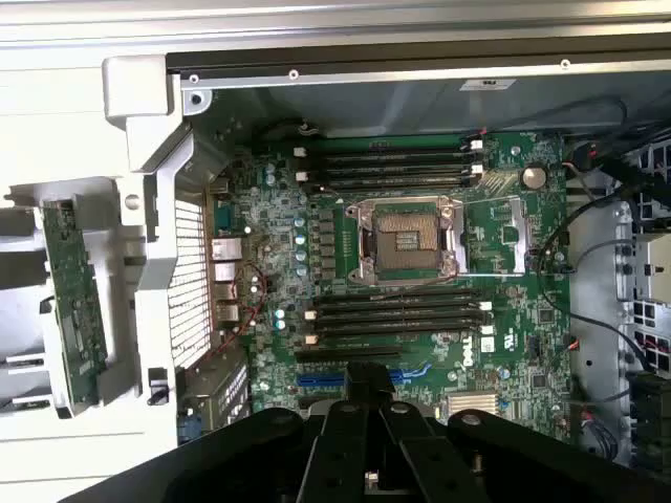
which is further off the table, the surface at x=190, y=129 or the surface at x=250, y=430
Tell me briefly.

Of the surface at x=190, y=129 and the surface at x=250, y=430, the surface at x=250, y=430 is higher.

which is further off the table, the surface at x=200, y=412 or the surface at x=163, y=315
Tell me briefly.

Of the surface at x=200, y=412 and the surface at x=163, y=315, the surface at x=163, y=315 is higher.

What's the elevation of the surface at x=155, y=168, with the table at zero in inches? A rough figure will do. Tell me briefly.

Relative to the table, the height of the surface at x=155, y=168 is 6 inches.

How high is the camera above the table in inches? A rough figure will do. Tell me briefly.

The camera is 14 inches above the table.

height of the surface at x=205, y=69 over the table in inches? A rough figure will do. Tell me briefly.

The surface at x=205, y=69 is 6 inches above the table.

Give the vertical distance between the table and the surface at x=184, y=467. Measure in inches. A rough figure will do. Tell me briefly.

Measured up from the table, the surface at x=184, y=467 is at 11 inches.

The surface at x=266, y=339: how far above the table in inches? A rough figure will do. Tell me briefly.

Relative to the table, the height of the surface at x=266, y=339 is 0 inches.

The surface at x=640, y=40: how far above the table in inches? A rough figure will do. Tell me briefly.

Relative to the table, the height of the surface at x=640, y=40 is 6 inches.

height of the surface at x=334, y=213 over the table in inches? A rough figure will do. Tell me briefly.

Measured up from the table, the surface at x=334, y=213 is at 0 inches.

